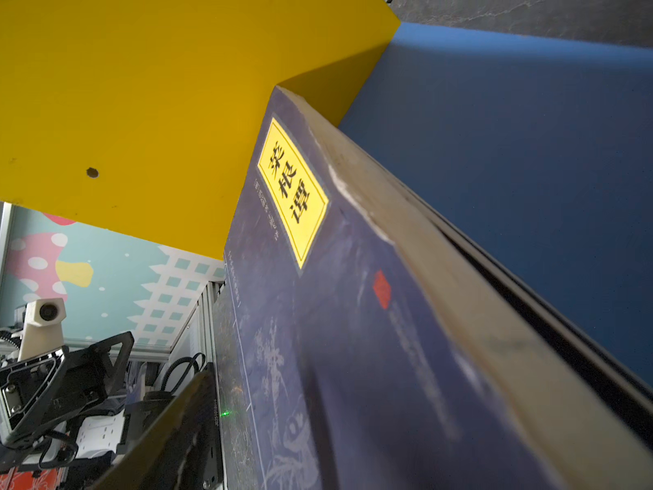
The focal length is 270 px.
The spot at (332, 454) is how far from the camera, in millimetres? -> 85 mm
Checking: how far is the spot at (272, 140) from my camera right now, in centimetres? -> 14.8 cm
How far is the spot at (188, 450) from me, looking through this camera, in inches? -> 2.9 in
